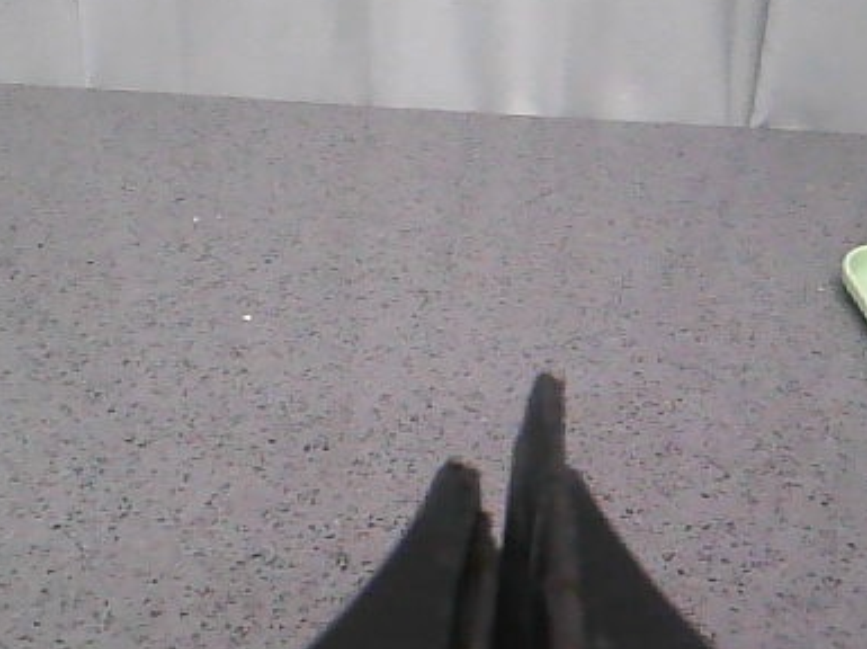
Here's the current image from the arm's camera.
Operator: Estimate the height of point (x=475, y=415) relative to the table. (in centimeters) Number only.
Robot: 0.0
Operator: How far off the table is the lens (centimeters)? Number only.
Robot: 25.9
